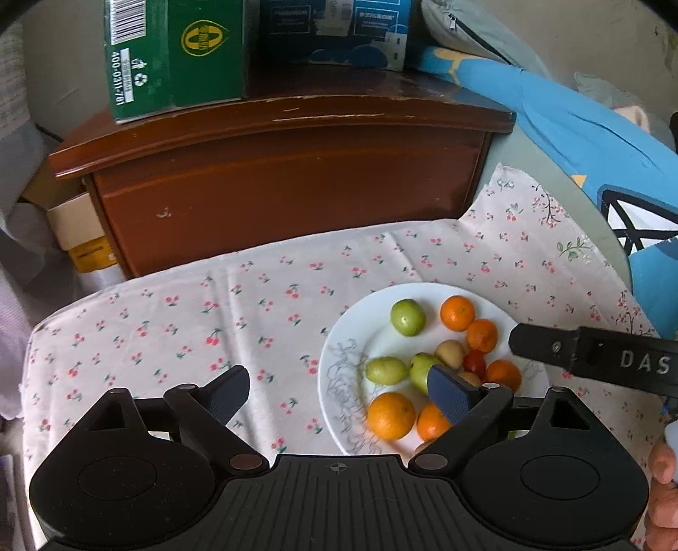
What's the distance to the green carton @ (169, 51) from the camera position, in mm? Close to 157 millimetres.
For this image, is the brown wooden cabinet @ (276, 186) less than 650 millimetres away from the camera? Yes.
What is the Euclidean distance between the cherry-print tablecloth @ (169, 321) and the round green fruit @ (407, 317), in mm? It comes to 220 millimetres.
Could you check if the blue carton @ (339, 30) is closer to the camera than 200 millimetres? No.
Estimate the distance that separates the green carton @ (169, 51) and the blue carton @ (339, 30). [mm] Straight line: 326 millimetres.
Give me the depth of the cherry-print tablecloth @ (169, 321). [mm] Estimated at 270 millimetres.
